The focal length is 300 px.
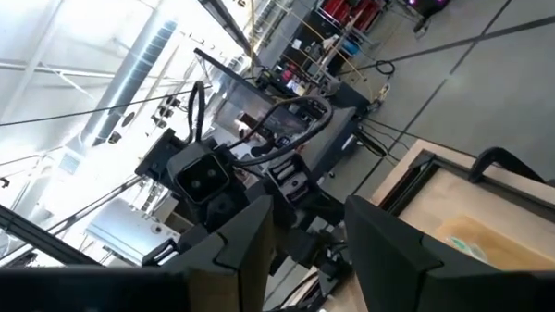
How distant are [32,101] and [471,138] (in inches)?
148.58

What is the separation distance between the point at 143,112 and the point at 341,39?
354.7cm

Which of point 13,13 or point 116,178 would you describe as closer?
point 13,13

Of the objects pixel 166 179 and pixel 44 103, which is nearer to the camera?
pixel 166 179

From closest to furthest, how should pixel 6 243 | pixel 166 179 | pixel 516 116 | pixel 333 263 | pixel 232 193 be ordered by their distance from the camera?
pixel 232 193 < pixel 166 179 < pixel 333 263 < pixel 516 116 < pixel 6 243

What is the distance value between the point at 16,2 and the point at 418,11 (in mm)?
4391

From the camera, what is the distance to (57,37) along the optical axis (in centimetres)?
267.0

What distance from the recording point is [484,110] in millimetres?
2064

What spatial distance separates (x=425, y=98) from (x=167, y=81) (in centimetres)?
350.0

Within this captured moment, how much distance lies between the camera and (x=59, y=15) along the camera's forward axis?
250.2cm

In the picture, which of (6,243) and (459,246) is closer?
(459,246)

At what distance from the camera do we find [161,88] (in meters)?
4.470

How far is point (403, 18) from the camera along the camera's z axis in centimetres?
492.8

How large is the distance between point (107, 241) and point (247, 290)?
4.600m

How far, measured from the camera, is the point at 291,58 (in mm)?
5271

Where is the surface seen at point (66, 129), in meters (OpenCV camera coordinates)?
(-2.424, -0.308, 3.439)

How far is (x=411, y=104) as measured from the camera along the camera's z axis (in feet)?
10.106

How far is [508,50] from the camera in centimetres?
223.9

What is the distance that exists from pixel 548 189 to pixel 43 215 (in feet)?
15.155

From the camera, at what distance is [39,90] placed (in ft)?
9.357

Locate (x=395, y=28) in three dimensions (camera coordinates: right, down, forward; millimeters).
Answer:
(2038, -2205, 5115)

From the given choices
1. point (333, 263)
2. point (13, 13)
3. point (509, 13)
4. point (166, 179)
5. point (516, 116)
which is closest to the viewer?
point (166, 179)

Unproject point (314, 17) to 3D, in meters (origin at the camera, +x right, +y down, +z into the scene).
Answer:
(0.645, -2.445, 5.247)
